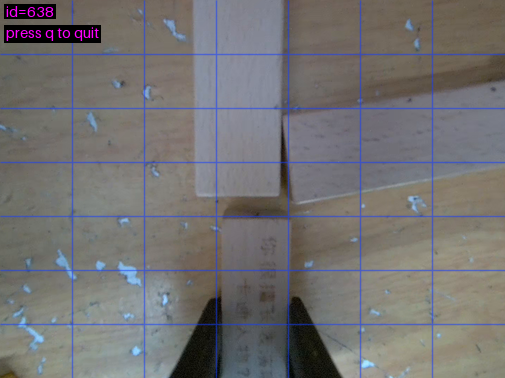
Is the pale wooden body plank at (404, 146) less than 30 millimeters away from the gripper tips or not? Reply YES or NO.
NO
